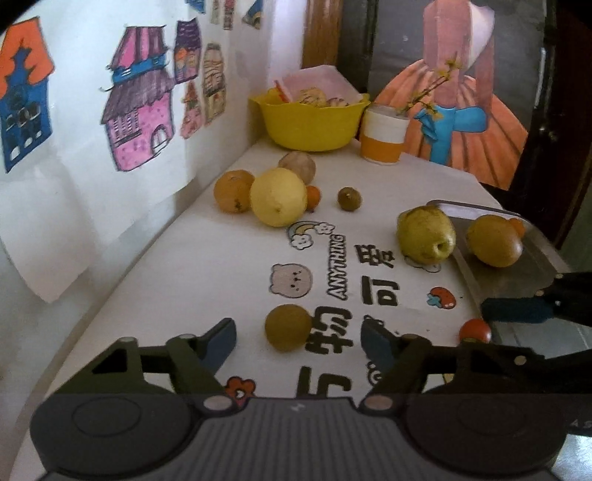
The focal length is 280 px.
Question: From the camera, how far is the point at (182, 226)? Measure in inches.
Answer: 9.9

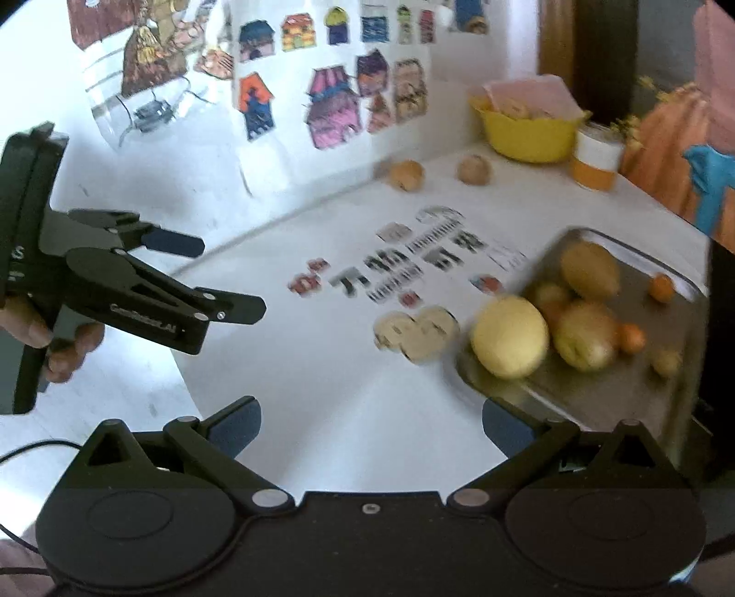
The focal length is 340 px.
Question: From the camera, how far is the point at (473, 227)? Measure in inches.
Answer: 15.4

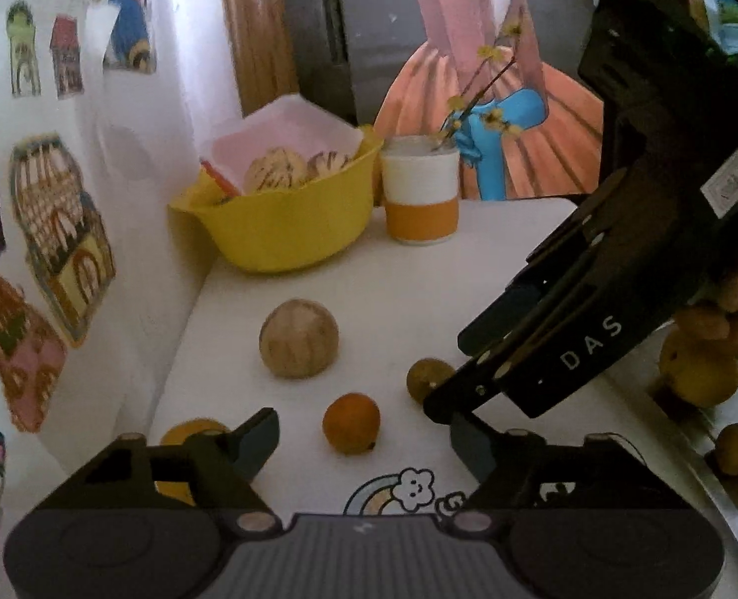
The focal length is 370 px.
Question: From the camera, how far is the point at (540, 232)? Measure in inches.
Answer: 14.9

